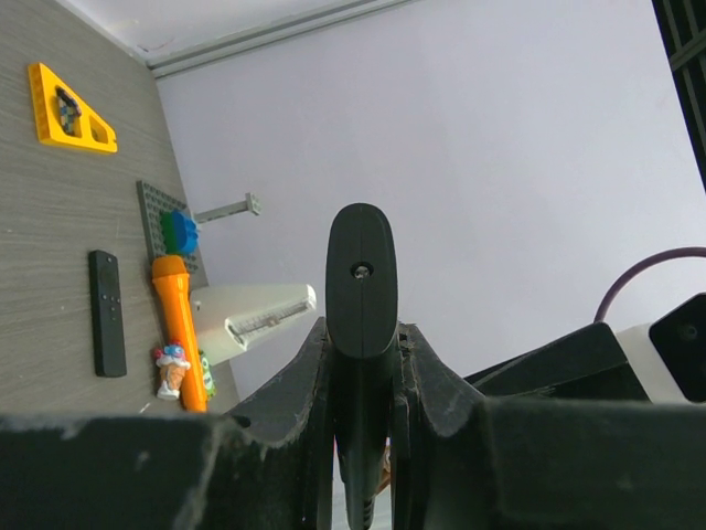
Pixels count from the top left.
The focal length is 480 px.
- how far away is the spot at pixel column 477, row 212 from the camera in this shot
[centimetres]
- approx. 87.2 centimetres
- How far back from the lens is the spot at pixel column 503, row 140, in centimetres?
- approx. 86.8 centimetres
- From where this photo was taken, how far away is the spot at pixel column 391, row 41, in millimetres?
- approx. 891 millimetres
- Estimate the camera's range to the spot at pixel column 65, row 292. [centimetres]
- approx. 52.8 centimetres
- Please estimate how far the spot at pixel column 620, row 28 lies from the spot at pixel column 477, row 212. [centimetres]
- approx. 42.9 centimetres
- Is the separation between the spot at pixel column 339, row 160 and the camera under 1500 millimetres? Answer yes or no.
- yes
